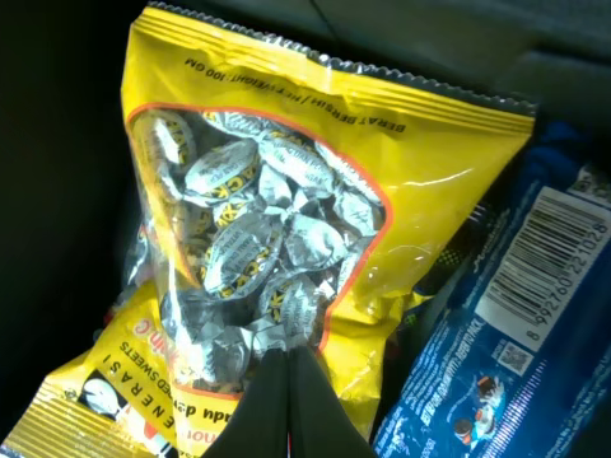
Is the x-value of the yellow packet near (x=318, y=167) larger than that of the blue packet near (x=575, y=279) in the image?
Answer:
no
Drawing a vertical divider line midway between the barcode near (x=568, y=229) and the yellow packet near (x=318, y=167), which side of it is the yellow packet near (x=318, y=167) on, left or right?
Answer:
left
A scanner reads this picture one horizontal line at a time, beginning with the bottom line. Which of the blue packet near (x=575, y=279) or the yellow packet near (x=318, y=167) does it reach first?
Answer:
the blue packet
